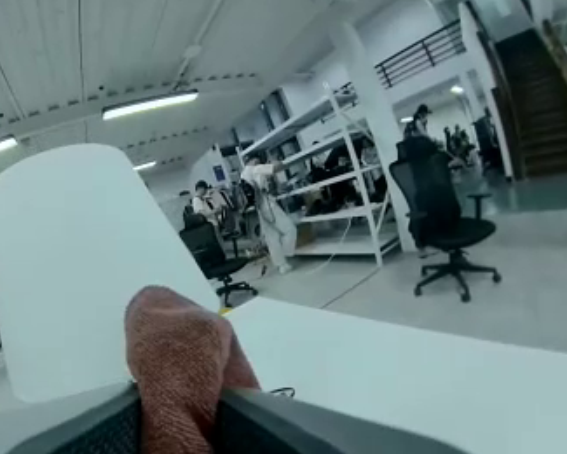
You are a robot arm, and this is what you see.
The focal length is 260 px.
Q1. How far are point (355, 142) and point (255, 194) from each other?
a) 272 cm
b) 144 cm
A1. b

Q2. At what distance from the camera does point (255, 194) appear?
a) 248 cm
b) 360 cm
A2. b

Q3. How far into the scene is point (72, 109), counting from the camera?
a) 478 cm
b) 984 cm
c) 232 cm
d) 113 cm
A3. c

Q4. How far off is point (220, 283) from whoever took this picture?
a) 372 cm
b) 1114 cm
c) 773 cm
d) 536 cm
A4. a

Q5. Say how far point (42, 102) is from point (145, 102).
a) 120 cm
b) 234 cm
A5. a

Q6. How far does point (72, 109) sit from point (81, 201)?
a) 752 cm
b) 345 cm
A6. b

Q7. Which is at less depth: point (81, 201) or point (145, 102)?
a) point (145, 102)
b) point (81, 201)
A7. b

Q8. In this picture, how far from the camera is point (42, 102)?
a) 100 cm
b) 26 cm
c) 196 cm
d) 51 cm
A8. c

